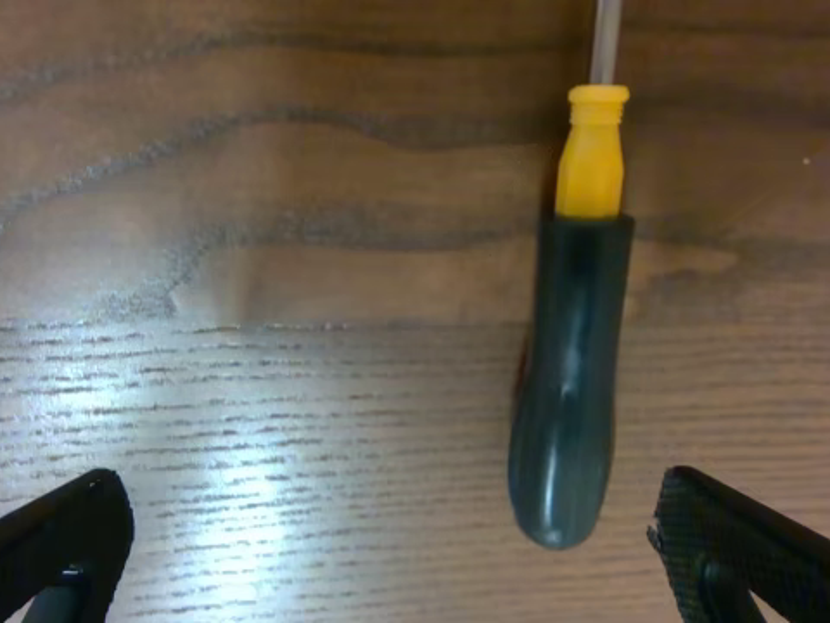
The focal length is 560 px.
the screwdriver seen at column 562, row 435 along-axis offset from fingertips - 25 mm.
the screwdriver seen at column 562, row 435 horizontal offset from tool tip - 38 mm right.
